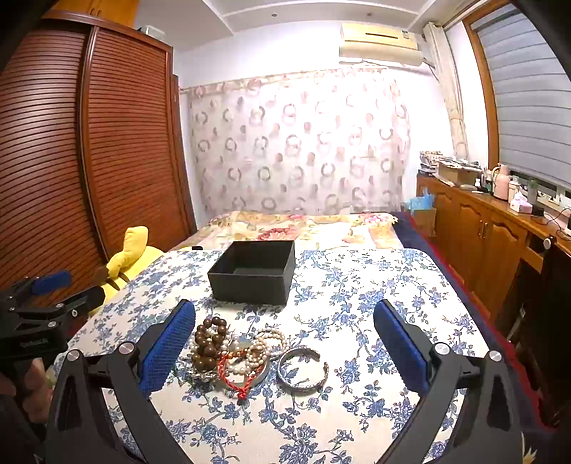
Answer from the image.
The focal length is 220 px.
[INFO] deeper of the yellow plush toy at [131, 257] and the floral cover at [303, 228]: The floral cover.
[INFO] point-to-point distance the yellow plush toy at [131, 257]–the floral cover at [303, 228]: 1012mm.
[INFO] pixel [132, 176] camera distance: 915mm.
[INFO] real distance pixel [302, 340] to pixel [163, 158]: 1352mm.
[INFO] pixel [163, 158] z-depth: 1160mm.
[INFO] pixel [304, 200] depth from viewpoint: 2240mm.
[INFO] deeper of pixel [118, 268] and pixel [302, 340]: Pixel [118, 268].
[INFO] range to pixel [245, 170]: 2189mm.
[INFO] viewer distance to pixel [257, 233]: 1400mm.
